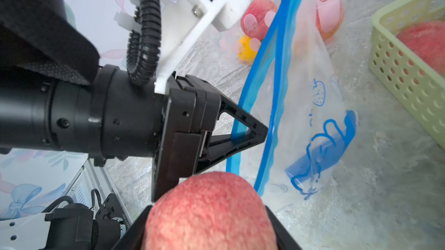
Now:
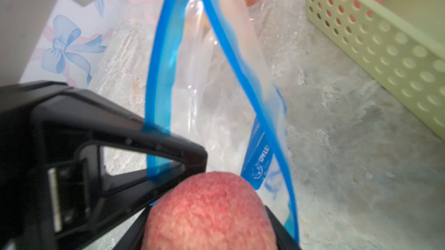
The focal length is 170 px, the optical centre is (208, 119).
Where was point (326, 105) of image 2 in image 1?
[377, 149]
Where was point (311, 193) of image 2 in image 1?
[351, 222]
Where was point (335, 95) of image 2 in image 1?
[387, 141]
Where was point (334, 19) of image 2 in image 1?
[397, 77]
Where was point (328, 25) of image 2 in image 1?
[389, 79]
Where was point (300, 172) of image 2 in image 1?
[343, 202]
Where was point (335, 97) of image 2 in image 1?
[387, 143]
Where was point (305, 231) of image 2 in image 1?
out of view
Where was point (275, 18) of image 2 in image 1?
[336, 62]
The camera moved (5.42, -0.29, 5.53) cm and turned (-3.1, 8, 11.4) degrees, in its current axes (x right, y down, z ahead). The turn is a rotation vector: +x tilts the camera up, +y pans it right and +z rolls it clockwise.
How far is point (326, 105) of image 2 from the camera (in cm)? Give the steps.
In image 1: (377, 149)
Lens distortion: small
Corrected for the turn = (377, 149) rotated by (3.1, -8, -11.4) degrees = (336, 109)
Disparity in x = 336 − 326 = 10 px
Pixels from centre = 336 − 208 = 128 px
Depth = (focal length × move right − pixels from centre × move ahead) / disparity = (170 × 5.42 − 128 × 5.53) / 10 = (921.4 − 707.84) / 10 = 213.56 / 10 = 21.4 cm
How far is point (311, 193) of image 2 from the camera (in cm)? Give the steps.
In image 1: (351, 222)
Lens distortion: small, but non-square pixels can throw off triangulation
Depth ≈ 18.7 cm
